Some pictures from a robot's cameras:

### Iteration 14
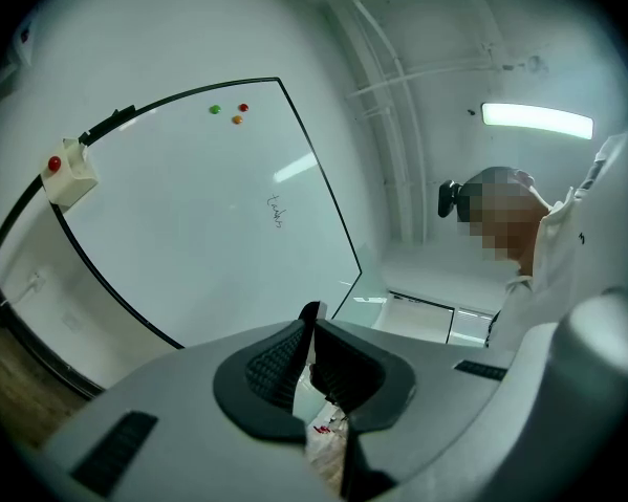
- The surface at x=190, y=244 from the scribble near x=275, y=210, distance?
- My estimate is 304 mm.
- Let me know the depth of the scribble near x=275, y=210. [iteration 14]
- 560 mm or so.
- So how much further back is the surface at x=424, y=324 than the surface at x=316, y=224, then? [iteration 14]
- About 1428 mm.

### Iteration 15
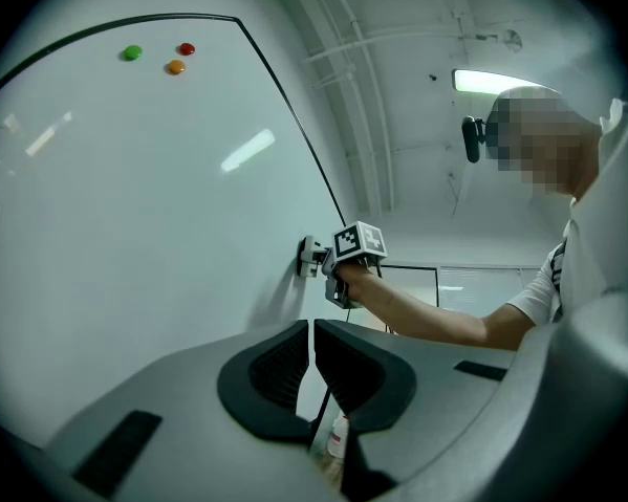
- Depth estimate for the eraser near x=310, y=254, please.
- It's roughly 374 mm from the lens.
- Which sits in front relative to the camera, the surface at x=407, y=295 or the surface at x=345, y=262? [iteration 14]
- I'd say the surface at x=345, y=262.
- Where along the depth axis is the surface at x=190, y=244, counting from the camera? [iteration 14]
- Depth: 374 mm.
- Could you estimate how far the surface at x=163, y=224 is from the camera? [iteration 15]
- I'd estimate 154 mm.
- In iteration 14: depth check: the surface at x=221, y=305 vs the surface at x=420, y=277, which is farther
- The surface at x=420, y=277 is farther.
